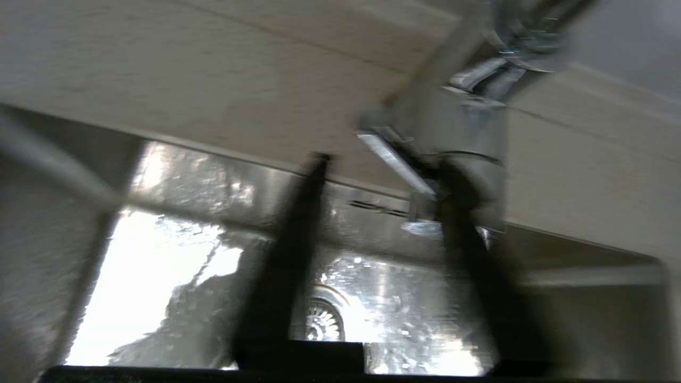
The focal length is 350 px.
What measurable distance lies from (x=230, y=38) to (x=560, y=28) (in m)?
0.16

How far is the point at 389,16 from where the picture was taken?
0.21 meters

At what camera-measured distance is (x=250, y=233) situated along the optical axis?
36.4cm

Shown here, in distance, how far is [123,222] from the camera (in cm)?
33.7

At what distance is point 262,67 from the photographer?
19.9 centimetres

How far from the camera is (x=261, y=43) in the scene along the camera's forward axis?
200 millimetres

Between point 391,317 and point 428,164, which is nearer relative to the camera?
point 428,164

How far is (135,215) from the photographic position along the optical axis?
1.119ft

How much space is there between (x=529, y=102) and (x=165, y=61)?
0.741ft

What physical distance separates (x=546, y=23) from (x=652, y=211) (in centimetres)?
20.1

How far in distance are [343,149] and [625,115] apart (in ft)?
0.65

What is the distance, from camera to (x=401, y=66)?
217 mm

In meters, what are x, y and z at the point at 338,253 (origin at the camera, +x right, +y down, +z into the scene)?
(-0.004, 0.065, 0.397)

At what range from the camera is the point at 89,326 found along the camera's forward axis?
12.54 inches

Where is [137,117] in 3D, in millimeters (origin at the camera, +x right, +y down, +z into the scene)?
(-106, -41, 177)

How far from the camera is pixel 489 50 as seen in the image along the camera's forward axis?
13.2 centimetres

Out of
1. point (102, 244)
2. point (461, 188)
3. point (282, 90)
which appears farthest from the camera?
point (102, 244)

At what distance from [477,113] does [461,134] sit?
0.039ft

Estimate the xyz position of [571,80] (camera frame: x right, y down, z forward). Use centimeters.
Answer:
(15.1, -7.7, 22.7)

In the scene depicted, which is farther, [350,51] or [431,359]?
[431,359]

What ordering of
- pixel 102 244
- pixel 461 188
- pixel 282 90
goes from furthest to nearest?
pixel 102 244
pixel 282 90
pixel 461 188

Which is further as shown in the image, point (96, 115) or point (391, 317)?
point (391, 317)

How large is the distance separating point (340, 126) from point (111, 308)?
0.951 feet
